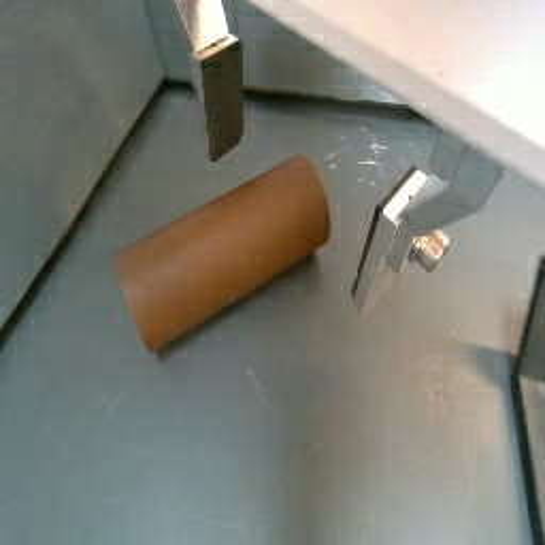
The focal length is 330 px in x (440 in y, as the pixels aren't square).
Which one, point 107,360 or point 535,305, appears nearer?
point 535,305

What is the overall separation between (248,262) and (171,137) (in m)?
0.139

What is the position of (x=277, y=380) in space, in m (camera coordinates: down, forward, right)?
(0.038, 0.159, 0.006)

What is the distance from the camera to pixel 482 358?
0.157 metres

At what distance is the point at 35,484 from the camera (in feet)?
0.468

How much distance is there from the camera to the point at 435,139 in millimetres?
236

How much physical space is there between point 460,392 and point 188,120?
0.758 feet

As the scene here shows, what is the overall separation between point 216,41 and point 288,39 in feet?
0.420

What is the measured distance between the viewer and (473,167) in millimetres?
86

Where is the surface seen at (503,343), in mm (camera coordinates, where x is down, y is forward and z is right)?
(25, 160, 115)

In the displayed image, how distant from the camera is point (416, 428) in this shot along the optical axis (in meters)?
0.144

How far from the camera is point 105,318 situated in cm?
18.1

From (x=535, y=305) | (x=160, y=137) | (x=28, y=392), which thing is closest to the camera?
(x=535, y=305)

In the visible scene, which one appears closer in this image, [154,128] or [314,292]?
[314,292]

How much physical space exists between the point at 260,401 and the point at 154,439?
0.049 m

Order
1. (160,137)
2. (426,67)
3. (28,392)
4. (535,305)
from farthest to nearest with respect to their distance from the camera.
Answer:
1. (160,137)
2. (28,392)
3. (535,305)
4. (426,67)

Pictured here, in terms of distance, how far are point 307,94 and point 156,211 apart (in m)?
0.133

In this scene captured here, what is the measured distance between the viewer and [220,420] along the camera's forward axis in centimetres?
15.1

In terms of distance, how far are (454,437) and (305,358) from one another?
0.069 metres

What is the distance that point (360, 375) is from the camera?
0.516 feet

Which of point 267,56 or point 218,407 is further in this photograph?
point 267,56

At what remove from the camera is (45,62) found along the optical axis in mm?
212

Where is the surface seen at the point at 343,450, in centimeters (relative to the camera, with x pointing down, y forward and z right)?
(5.6, 14.2, 3.3)
